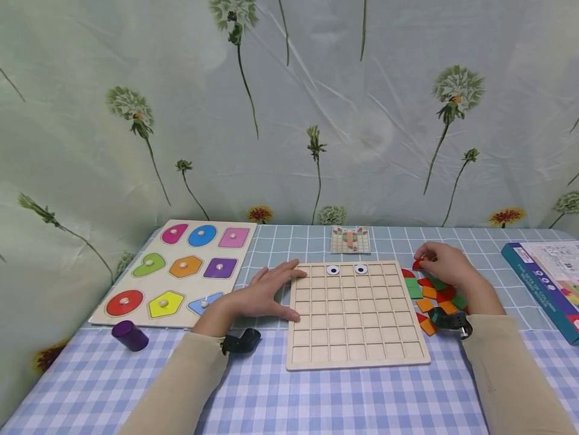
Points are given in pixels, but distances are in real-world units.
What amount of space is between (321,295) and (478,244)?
390 millimetres

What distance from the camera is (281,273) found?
544 millimetres

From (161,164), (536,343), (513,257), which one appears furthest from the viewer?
(161,164)

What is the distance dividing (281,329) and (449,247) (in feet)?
1.120

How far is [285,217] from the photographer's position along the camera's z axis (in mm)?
749

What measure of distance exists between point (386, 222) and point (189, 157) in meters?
0.491

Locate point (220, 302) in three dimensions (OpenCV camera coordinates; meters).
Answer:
(-0.105, 0.145, 0.453)

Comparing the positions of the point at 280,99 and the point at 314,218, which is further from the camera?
the point at 314,218

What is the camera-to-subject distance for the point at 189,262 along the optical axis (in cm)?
62.4

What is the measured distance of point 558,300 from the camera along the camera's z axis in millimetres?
432

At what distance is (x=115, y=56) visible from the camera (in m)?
0.514

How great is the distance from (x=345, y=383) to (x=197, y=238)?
0.454 m

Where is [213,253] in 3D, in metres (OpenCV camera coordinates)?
(-0.162, 0.086, 0.642)

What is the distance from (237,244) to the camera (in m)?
0.659

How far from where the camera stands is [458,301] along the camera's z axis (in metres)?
0.482

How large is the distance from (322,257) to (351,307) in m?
0.145

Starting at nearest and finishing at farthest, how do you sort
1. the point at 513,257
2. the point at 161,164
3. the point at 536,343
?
1. the point at 536,343
2. the point at 513,257
3. the point at 161,164

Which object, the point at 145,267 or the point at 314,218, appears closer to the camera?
the point at 145,267

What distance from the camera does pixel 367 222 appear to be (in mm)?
702

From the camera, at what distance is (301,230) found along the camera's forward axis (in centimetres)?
69.4

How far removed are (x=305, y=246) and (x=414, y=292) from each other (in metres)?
0.258

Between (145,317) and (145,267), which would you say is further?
(145,267)

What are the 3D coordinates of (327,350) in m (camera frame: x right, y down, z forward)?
(0.062, 0.235, 0.446)
